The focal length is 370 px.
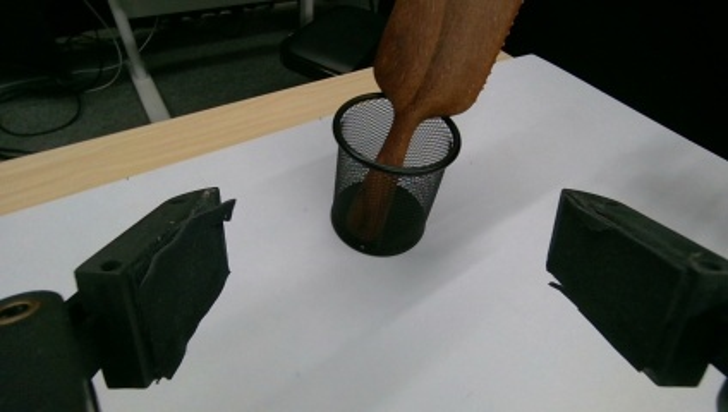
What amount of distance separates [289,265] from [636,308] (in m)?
0.244

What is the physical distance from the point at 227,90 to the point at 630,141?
1.459 m

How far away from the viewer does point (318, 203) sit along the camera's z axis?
33.5cm

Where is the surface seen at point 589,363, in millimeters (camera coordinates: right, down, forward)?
(162, 113, 263)

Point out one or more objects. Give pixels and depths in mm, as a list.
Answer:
- cup [394, 175]: 235 mm
- hairbrush [430, 69]: 260 mm

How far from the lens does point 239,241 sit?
29.9cm

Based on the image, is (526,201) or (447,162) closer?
(447,162)

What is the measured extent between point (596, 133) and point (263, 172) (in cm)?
40.5

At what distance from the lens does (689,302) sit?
0.063 metres

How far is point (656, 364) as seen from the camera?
69 mm

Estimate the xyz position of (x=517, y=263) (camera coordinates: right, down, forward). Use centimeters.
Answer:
(13.2, 4.9, 31.4)

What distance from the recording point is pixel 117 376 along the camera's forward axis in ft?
0.221

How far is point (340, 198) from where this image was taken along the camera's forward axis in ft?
0.939

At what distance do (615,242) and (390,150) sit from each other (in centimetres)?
21.1

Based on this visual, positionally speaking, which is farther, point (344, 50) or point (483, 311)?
point (344, 50)

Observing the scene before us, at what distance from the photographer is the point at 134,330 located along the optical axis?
64 mm

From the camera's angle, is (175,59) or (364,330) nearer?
(364,330)

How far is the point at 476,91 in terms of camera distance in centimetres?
26.1
